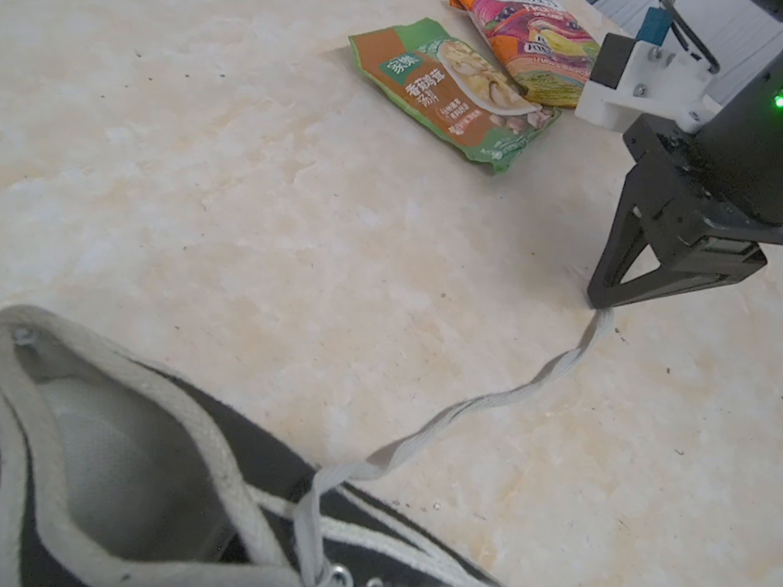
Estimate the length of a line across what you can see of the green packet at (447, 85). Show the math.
Physical span ≈ 14.2 cm
Edges: (373, 31), (528, 144)
Apparent span = √((528 − 373)² + (144 − 31)²) = 192 px
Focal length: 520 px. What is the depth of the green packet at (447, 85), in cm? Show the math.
Distance from the camera = focal length × physical span ÷ apparent span = 520 × 14.2 ÷ 192 = 38.5 cm
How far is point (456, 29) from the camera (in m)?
0.472
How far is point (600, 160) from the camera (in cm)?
41.5
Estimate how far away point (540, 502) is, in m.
0.235
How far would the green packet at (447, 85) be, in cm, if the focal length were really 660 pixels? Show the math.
Distance from the camera = focal length × physical span ÷ apparent span = 660 × 14.2 ÷ 192 = 48.8 cm
